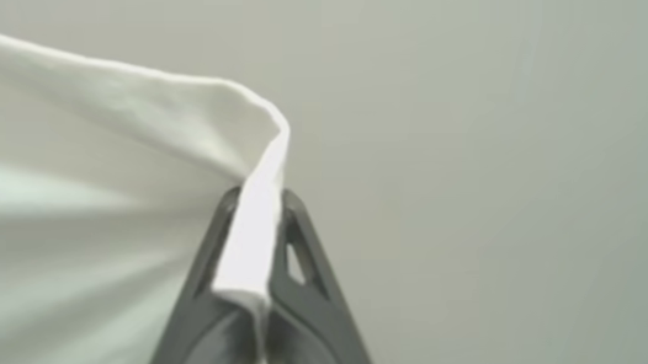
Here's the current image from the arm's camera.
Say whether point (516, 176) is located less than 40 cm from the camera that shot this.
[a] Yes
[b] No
[b] No
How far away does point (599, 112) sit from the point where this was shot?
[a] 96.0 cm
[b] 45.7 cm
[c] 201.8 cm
[b] 45.7 cm
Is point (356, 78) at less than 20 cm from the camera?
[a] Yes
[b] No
[b] No
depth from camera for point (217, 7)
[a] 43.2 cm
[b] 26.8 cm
[a] 43.2 cm
